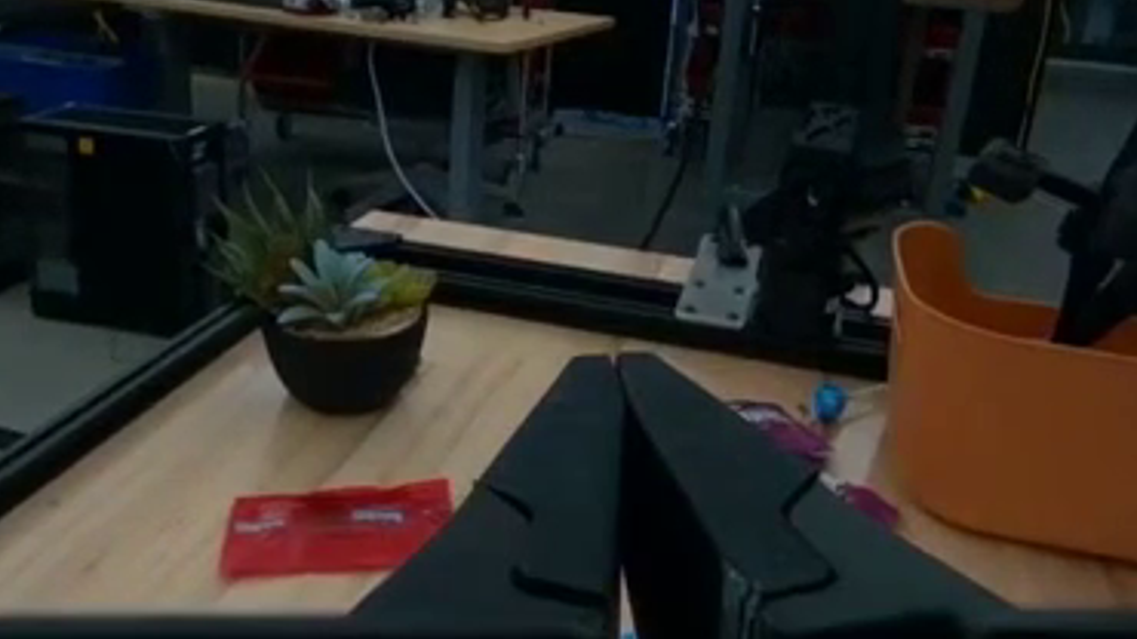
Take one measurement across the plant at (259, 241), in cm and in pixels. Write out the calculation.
True span ≈ 6.2 cm
Edges: (229, 288), (286, 201)
Apparent span = √((286 − 229)² + (288 − 201)²) = 104 px
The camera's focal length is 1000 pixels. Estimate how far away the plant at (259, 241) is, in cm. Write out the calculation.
Distance from the camera = focal length × true span ÷ apparent span = 1000 × 6.2 ÷ 104 = 59.6 cm
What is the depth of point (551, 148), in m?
4.147
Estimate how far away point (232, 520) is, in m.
0.488
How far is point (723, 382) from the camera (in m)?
0.662
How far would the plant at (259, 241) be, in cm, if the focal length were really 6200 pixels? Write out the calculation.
Distance from the camera = focal length × true span ÷ apparent span = 6200 × 6.2 ÷ 104 = 369.6 cm
